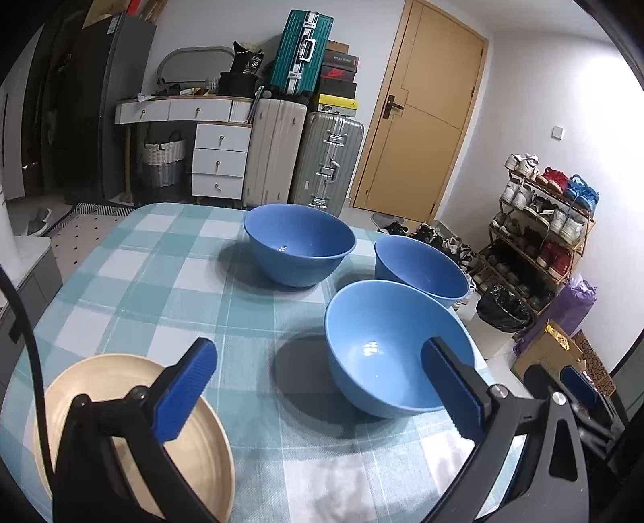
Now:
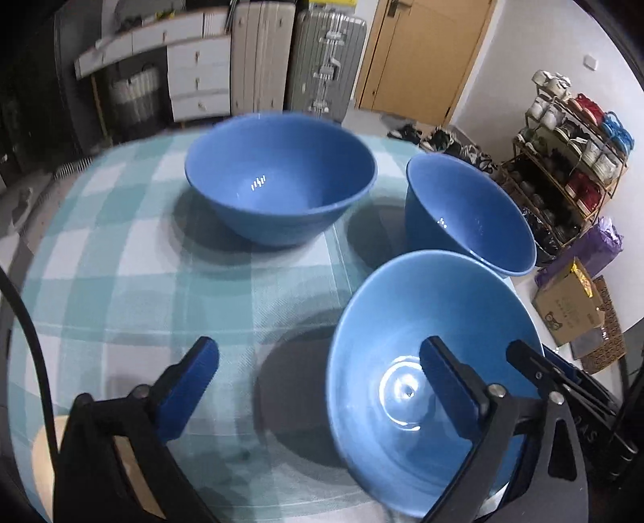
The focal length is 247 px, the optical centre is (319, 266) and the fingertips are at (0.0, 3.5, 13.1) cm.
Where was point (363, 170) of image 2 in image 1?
[348, 242]
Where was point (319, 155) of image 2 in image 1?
[321, 236]
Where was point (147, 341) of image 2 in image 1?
[195, 328]
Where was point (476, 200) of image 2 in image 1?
[429, 267]
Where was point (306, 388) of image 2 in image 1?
[307, 367]
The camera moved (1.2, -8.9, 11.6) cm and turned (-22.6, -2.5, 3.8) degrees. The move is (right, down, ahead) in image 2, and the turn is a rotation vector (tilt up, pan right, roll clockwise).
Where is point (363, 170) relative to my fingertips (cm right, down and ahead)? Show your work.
In image 1: (348, 242)
Lens distortion: too large to triangulate
Estimated depth ≈ 21.3 cm
Right of the camera ≈ 4.0 cm
Down from the camera ≈ -8.8 cm
Offset = (right, down, depth) - fingertips = (4.0, -8.8, 21.3) - (0.0, 3.5, 13.1) = (4.0, -12.3, 8.2) cm
Would the fingertips close on that exact spot? no
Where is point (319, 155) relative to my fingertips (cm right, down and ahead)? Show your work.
In image 1: (321, 236)
Lens distortion: too large to triangulate
Estimated depth ≈ 25.7 cm
Right of the camera ≈ 0.0 cm
Down from the camera ≈ -12.4 cm
Offset = (right, down, depth) - fingertips = (0.0, -12.4, 25.7) - (0.0, 3.5, 13.1) = (0.0, -15.9, 12.6) cm
Would the fingertips close on that exact spot? no
